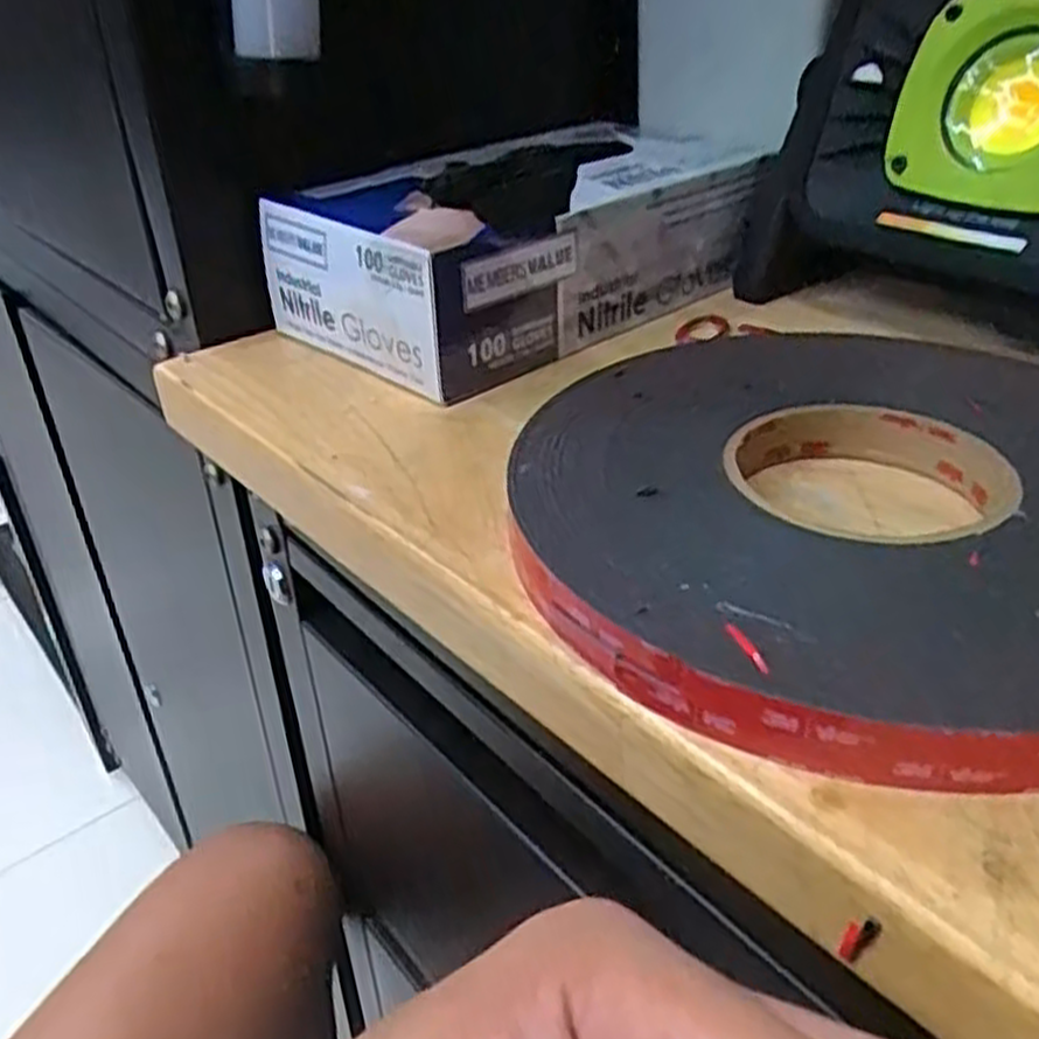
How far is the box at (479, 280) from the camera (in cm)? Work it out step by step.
Edge pixels: (270, 310), (752, 193)
Actual size ≈ 23.4 cm
Size in the image = sqrt((752 - 270)^2 + (310 - 193)^2) = 496 px
Focal length ≈ 930 px
Distance = focal length * actual size / size in the image = 930 * 23.4 / 496 = 43.9 cm
